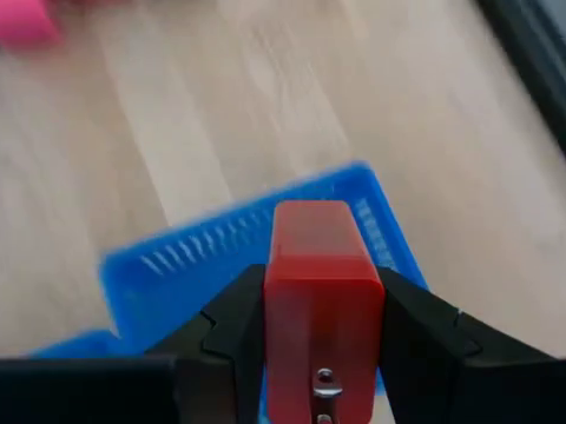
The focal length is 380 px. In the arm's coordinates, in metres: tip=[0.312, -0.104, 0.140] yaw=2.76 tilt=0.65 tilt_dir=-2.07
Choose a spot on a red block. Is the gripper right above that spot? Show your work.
Red block: pixel (320, 273)
Going straight down, the gripper lands at: (314, 278)
Gap right in the picture ≈ -0.004 m
Gap up in the picture ≈ -0.001 m
Picture right, in the arm's axes = (cos(yaw), sin(yaw)) = (cos(2.76), sin(2.76)) = (-0.928, 0.372)
Picture up, in the arm's axes = (-sin(yaw), cos(yaw)) = (-0.372, -0.928)
Move = gap right × picture right + gap up × picture up = -0.004 × (-0.928, 0.372) + (-0.001) × (-0.372, -0.928) = (0.004, -0.001) m
Goal = tip + move = (0.312, -0.104) + (0.004, -0.001) = (0.316, -0.105) m
Distance to move = √(0.004² + (-0.001)²) = 0.004 m
Lined up (within 0.02 m)? 0.004 < 0.02, so yes
